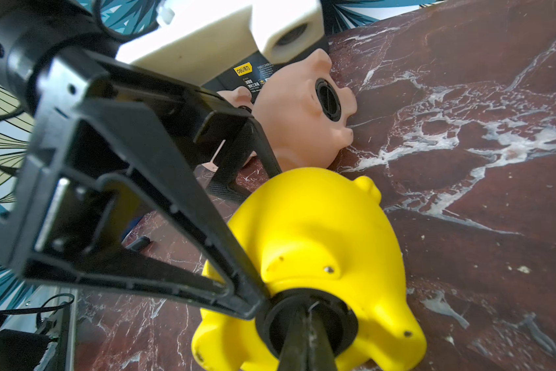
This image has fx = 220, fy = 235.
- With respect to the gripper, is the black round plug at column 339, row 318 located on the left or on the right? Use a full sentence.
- To grasp the black round plug at column 339, row 318, the jaws have to slide right.
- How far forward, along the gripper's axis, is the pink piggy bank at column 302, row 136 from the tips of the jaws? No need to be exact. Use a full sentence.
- In the gripper's forward direction, the gap from the tips to the pink piggy bank at column 302, row 136 measures 6 in.
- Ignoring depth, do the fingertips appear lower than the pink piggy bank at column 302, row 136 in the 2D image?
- Yes.
